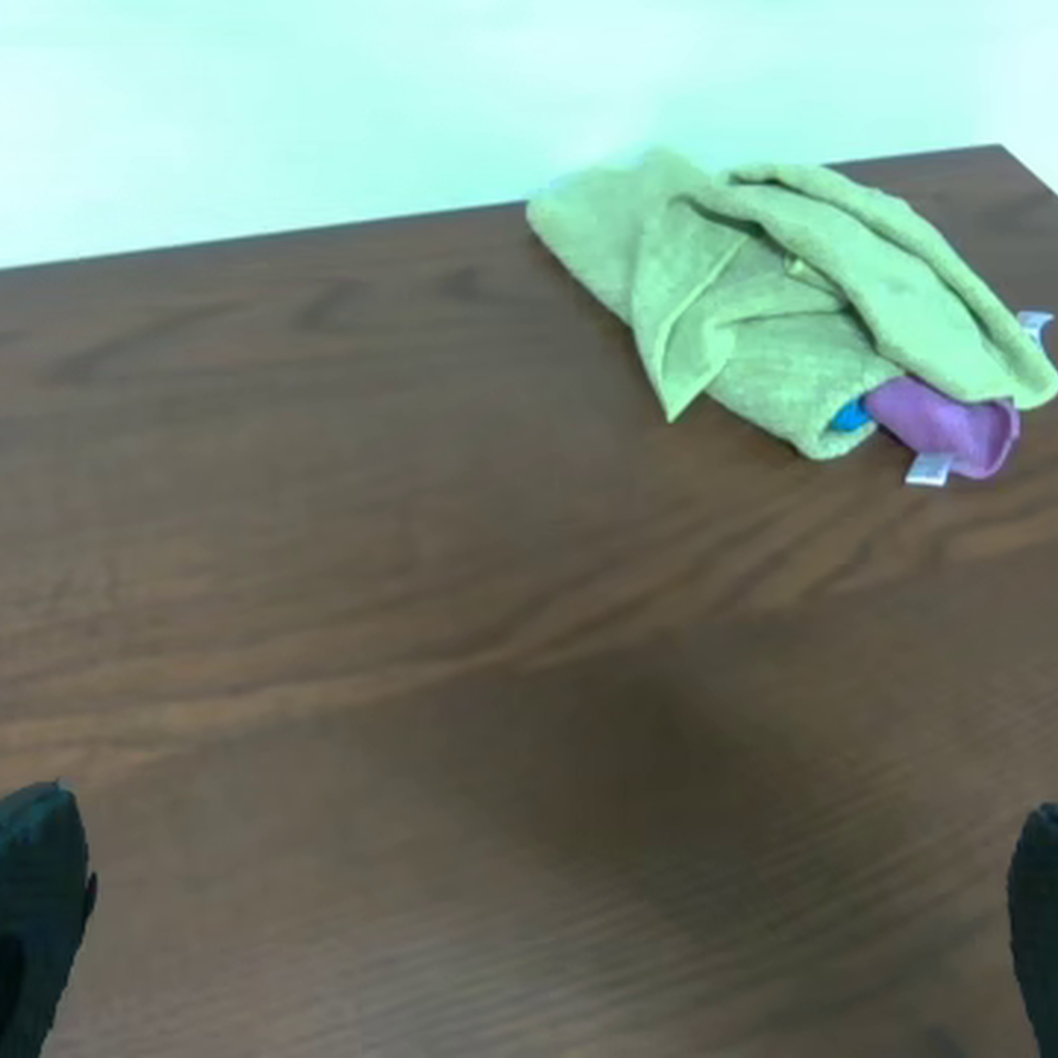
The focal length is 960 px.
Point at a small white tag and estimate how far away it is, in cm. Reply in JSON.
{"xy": [933, 465], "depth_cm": 49.2}
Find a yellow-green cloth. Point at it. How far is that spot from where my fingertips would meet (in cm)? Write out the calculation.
Where the fingertips would meet: pixel (539, 874), depth ~ 9.5 cm
Yellow-green cloth: pixel (789, 289), depth ~ 49.8 cm
Ahead = object depth - fingertip depth = 49.8 - 9.5 = 40.3 cm
Right of the fingertips ~ 13.0 cm
Down from the fingertips ~ -15.8 cm
Straight-line distance = sqrt(ahead**2 + right**2 + down**2) = sqrt(40.3**2 + 13.0**2 + (-15.8)**2) = 45.2 cm
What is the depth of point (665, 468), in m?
0.502
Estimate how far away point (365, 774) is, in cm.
38.7
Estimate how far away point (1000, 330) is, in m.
0.513
